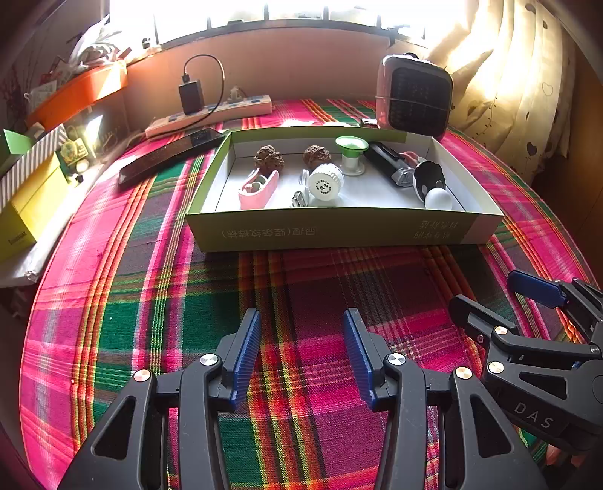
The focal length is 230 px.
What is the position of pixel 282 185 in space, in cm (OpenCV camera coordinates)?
(-1.7, -6.5, 20.6)

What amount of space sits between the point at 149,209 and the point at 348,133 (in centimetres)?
22.6

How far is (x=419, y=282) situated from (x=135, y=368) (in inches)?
7.50

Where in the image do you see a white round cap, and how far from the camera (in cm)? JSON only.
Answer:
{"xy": [324, 183], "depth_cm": 17.6}

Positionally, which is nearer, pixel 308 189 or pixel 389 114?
pixel 308 189

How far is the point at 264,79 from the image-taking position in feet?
1.42

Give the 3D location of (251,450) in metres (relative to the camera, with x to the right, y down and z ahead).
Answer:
(-0.024, 0.094, 0.081)

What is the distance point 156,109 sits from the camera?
1.376 feet

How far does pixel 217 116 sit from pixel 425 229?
15.53 inches

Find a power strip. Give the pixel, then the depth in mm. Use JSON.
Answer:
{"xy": [241, 111], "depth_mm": 354}

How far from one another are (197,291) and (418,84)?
13.96 inches

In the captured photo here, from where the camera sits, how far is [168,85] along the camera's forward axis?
1.261 feet

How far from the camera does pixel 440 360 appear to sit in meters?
0.11

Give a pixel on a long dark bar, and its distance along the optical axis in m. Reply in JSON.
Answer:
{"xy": [170, 158], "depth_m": 0.246}

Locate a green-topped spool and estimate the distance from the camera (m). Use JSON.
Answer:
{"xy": [351, 153], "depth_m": 0.203}

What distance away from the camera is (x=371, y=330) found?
0.400 feet

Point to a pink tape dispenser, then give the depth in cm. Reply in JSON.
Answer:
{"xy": [260, 190], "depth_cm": 17.1}

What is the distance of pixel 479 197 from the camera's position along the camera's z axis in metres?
0.16

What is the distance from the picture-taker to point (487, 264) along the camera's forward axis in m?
0.15

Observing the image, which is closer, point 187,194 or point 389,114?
point 187,194

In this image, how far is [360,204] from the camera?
0.19m

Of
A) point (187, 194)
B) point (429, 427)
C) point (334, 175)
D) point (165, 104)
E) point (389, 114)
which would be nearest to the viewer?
point (429, 427)

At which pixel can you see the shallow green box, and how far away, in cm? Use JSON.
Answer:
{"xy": [339, 226], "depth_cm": 14.1}
